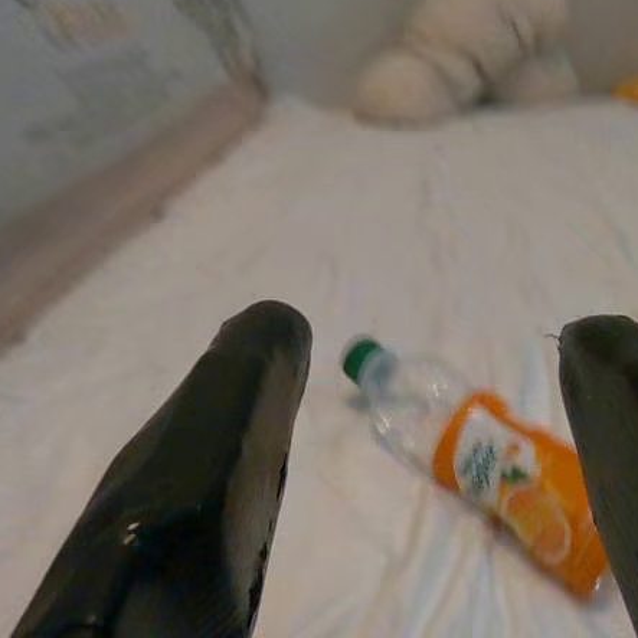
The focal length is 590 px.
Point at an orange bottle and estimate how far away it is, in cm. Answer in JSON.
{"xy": [496, 467], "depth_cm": 28.7}
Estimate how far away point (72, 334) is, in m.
0.462
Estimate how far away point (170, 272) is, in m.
0.554
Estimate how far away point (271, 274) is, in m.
0.546
